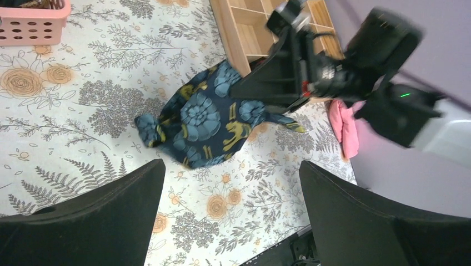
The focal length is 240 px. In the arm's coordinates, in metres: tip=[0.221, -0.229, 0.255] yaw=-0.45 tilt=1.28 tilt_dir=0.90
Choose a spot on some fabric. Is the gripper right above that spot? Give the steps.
Fabric: pixel (200, 130)
Where the gripper would land: (132, 194)
Gap right in the picture ≈ 0.032 m
Gap up in the picture ≈ 0.063 m
Picture right, in the arm's axes = (cos(yaw), sin(yaw)) = (cos(-0.45), sin(-0.45)) = (0.900, -0.435)
Picture up, in the arm's axes = (-sin(yaw), cos(yaw)) = (0.435, 0.900)
Move = gap right × picture right + gap up × picture up = 0.032 × (0.900, -0.435) + 0.063 × (0.435, 0.900) = (0.056, 0.043) m
Goal = tip + move = (0.221, -0.229) + (0.056, 0.043) = (0.277, -0.186) m
Length of the move = √(0.056² + 0.043²) = 0.071 m
Lined up (within 0.02 m)? 0.071 ≥ 0.02, so no
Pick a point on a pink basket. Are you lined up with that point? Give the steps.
Pink basket: pixel (31, 26)
Where the gripper would land: (132, 194)
Gap right in the picture ≈ -0.149 m
Gap up in the picture ≈ 0.179 m
Picture right, in the arm's axes = (cos(yaw), sin(yaw)) = (cos(-0.45), sin(-0.45)) = (0.900, -0.435)
Picture up, in the arm's axes = (-sin(yaw), cos(yaw)) = (0.435, 0.900)
Move = gap right × picture right + gap up × picture up = -0.149 × (0.900, -0.435) + 0.179 × (0.435, 0.900) = (-0.056, 0.226) m
Goal = tip + move = (0.221, -0.229) + (-0.056, 0.226) = (0.165, -0.003) m
Length of the move = √((-0.056)² + 0.226²) = 0.233 m
Lined up (within 0.02 m)? 0.233 ≥ 0.02, so no
